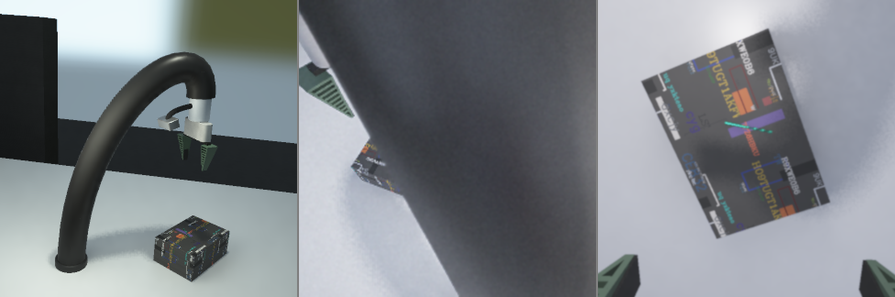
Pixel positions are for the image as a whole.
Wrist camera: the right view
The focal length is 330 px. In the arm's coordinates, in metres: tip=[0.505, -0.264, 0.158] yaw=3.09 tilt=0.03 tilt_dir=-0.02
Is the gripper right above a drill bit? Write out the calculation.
Drill bit: at (746, 127)
Where the gripper would land: (757, 131)
Offset right in the picture ~ -0.010 m
Offset up in the picture ~ 0.005 m
Picture right, in the arm's axes = (cos(yaw), sin(yaw)) = (cos(3.09), sin(3.09)) = (-0.999, 0.052)
Picture up, in the arm's axes = (-sin(yaw), cos(yaw)) = (-0.052, -0.999)
Move = offset right * picture right + offset up * picture up = -0.010 * (-0.999, 0.052) + 0.005 * (-0.052, -0.999) = (0.010, -0.006) m
Target = tip + move = (0.505, -0.264) + (0.010, -0.006) = (0.515, -0.270) m
Distance to move = sqrt(0.010**2 + (-0.006)**2) = 0.012 m
Lined up (within 0.02 m)? 0.012 < 0.02, so yes
